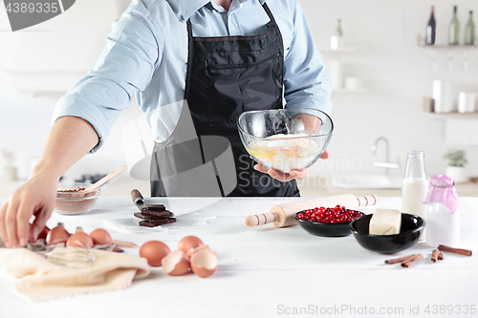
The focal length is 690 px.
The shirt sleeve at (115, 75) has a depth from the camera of 1.6 m.
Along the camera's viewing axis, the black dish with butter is 1.3 m out.
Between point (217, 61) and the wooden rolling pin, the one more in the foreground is the wooden rolling pin.
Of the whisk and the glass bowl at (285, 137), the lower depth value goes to the whisk.
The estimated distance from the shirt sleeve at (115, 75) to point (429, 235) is 0.8 m.
